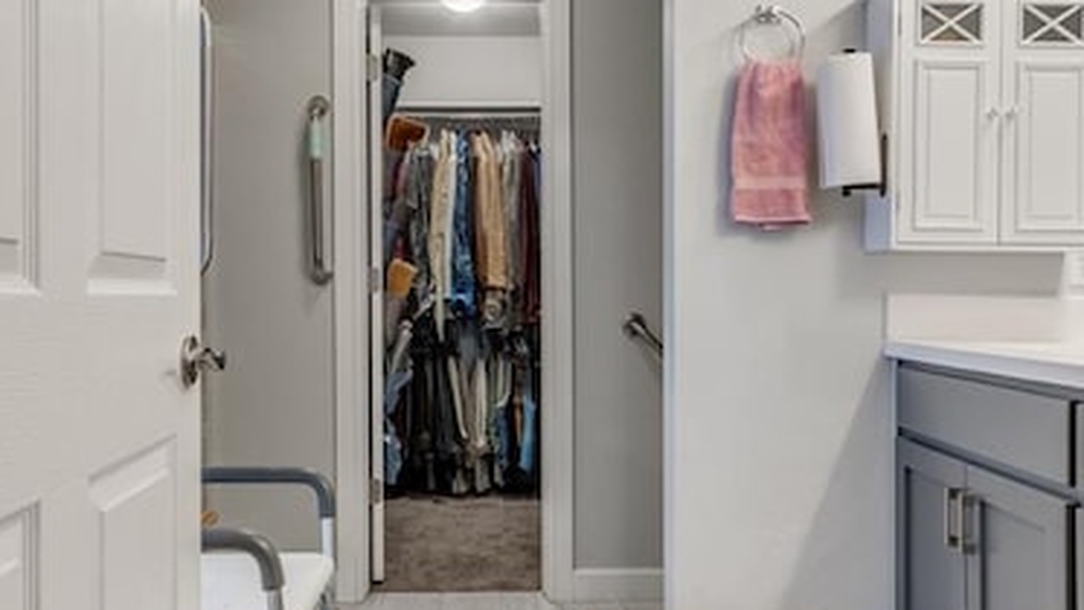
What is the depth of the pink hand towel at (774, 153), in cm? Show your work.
Endpoints: (770, 58), (769, 227)
Actual size ≈ 39.0 cm
Size in pixels = sqrt((770 - 769)^2 + (227 - 58)^2) = 169 px
Focal length ≈ 1010 px
Depth = focal length * actual size / size in pixels = 1010 * 39.0 / 169 = 233.1 cm
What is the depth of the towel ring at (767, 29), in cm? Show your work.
Endpoints: (737, 33), (806, 33)
Actual size ≈ 16.4 cm
Size in pixels = 806 - 737 = 69 px
Depth = focal length * actual size / size in pixels = 1010 * 16.4 / 69 = 240.1 cm
